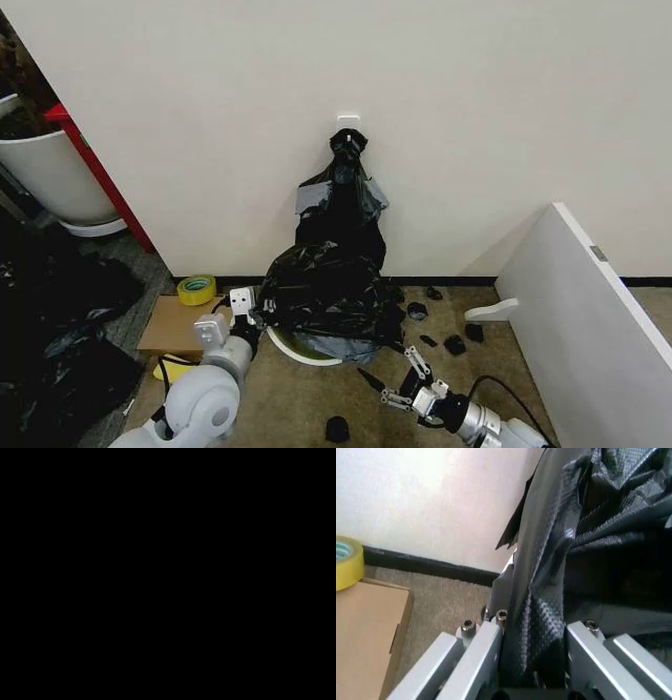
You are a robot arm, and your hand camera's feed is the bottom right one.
Distance from camera: which is greater, pixel (392, 648) or pixel (557, 649)?
[A] pixel (557, 649)
[B] pixel (392, 648)
Answer: [B]
0.16 meters — is pixel (396, 491) closer than that to the camera?
[A] Yes
[B] No
Answer: [B]
Looking at this photo, what's the depth of pixel (464, 574)?
[A] 0.360 meters
[B] 0.179 meters
[C] 0.512 meters
[D] 0.254 meters
Answer: [C]
